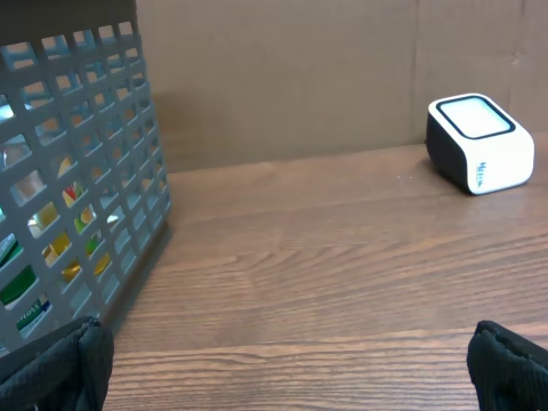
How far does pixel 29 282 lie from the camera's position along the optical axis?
23.1 cm

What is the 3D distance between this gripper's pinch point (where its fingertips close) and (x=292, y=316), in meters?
0.235

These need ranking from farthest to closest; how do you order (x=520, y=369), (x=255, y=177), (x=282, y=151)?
1. (x=282, y=151)
2. (x=255, y=177)
3. (x=520, y=369)

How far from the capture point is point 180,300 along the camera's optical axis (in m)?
0.362

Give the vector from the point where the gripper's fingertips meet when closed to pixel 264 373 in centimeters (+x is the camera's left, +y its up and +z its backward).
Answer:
(0.9, -9.2, -18.2)

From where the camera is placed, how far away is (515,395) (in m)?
0.077

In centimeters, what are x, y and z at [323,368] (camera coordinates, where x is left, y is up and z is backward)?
(-3.7, -12.1, -27.4)

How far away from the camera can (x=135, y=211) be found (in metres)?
0.352

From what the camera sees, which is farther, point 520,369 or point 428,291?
point 428,291

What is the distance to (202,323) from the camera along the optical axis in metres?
0.332

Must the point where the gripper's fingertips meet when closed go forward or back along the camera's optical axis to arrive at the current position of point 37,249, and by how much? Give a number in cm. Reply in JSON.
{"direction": "forward", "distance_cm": 13.0}

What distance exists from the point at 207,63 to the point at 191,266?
0.325 m

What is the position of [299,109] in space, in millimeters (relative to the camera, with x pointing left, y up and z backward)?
(-42, 154, -592)

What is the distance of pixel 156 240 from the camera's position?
0.417 m

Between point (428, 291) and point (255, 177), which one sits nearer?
point (428, 291)

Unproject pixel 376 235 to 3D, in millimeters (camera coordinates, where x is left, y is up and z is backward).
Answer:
(-112, -33, -402)

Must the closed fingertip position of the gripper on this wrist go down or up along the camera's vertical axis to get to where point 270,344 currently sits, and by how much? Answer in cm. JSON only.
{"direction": "down", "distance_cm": 7.8}

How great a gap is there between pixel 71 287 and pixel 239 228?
223 mm

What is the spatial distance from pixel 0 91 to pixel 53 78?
0.150 ft

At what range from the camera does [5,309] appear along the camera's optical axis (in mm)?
203

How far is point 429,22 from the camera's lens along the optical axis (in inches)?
20.21

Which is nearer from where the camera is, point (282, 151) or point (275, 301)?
point (275, 301)

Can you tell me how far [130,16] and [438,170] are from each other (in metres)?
0.416

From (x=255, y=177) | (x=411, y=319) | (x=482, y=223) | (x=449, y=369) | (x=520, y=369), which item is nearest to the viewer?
(x=520, y=369)

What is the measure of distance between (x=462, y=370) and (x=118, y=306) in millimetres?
281

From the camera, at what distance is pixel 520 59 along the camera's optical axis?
52.8cm

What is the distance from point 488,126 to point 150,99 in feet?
1.293
